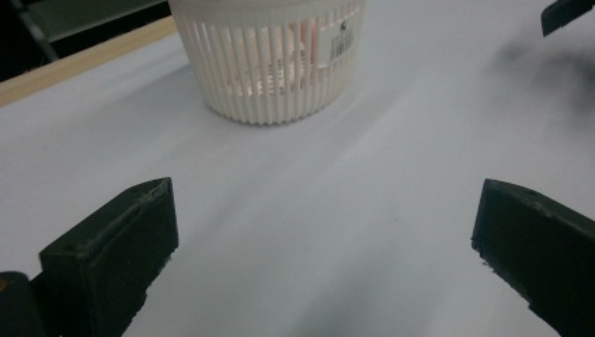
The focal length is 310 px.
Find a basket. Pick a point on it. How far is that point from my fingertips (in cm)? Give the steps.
Where the fingertips would meet: at (323, 188), depth ≈ 11.4 cm
Basket: at (271, 63), depth ≈ 20.5 cm
Ahead = object depth - fingertip depth = 20.5 - 11.4 = 9.1 cm
Right of the fingertips ≈ -2.7 cm
Down from the fingertips ≈ -7.8 cm
Straight-line distance = sqrt(ahead^2 + right^2 + down^2) = sqrt(9.1^2 + (-2.7)^2 + (-7.8)^2) = 12.3 cm
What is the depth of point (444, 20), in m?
0.379
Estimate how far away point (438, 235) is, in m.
0.185
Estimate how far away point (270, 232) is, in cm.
18.8
